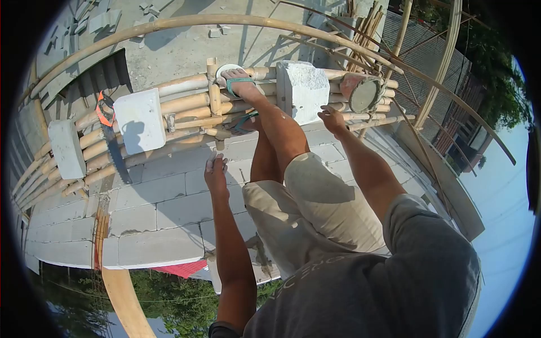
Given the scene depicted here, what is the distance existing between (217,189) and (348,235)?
0.376 meters

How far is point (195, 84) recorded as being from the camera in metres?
0.597

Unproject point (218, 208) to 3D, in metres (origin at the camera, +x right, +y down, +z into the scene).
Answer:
(-0.156, 0.101, 0.453)

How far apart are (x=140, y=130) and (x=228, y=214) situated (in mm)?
511

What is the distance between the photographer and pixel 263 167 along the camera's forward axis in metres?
0.619

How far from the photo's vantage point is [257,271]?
28.10 inches

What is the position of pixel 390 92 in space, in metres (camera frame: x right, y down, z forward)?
(0.899, -0.614, 1.024)

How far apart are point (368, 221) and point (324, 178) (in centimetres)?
16.3

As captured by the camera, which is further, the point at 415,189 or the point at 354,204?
the point at 415,189

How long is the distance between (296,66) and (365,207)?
0.604 m

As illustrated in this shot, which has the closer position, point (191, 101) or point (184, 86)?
point (184, 86)

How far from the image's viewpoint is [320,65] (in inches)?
86.46

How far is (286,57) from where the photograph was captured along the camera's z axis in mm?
2063

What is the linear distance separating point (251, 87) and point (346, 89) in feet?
1.791

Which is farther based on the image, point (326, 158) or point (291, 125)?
point (326, 158)

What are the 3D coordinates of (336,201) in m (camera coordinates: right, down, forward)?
(0.150, 0.073, 0.400)

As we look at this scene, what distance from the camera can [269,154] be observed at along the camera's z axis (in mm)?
631

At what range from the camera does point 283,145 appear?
49.5cm

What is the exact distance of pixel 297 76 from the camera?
2.098 ft

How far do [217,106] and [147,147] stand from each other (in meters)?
0.361

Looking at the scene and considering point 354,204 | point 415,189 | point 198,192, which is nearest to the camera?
point 354,204

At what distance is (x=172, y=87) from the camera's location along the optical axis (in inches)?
22.01

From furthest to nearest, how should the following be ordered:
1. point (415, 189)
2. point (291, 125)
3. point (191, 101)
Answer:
point (415, 189) > point (191, 101) > point (291, 125)
